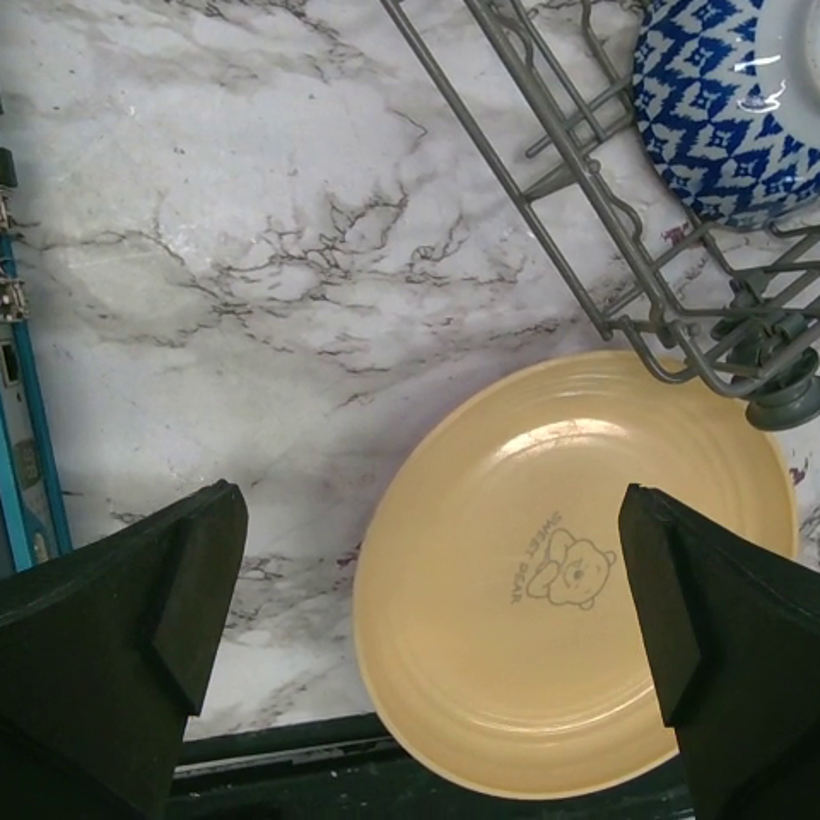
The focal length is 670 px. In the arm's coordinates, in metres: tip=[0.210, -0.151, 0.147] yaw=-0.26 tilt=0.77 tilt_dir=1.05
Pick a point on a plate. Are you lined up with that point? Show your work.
Plate: at (499, 639)
Going straight down, the gripper lands at: (367, 420)
Gap right in the image ≈ 0.054 m
Gap up in the image ≈ -0.098 m
Image right, in the arm's axes = (cos(yaw), sin(yaw)) = (cos(-0.26), sin(-0.26)) = (0.966, -0.257)
Image up, in the arm's axes = (-sin(yaw), cos(yaw)) = (0.257, 0.966)
Move = gap right × image right + gap up × image up = 0.054 × (0.966, -0.257) + (-0.098) × (0.257, 0.966) = (0.027, -0.109) m
Target = tip + move = (0.210, -0.151) + (0.027, -0.109) = (0.237, -0.260) m
Length of the move = √(0.027² + (-0.109)²) = 0.112 m
Lined up (within 0.02 m)? 0.112 ≥ 0.02, so no
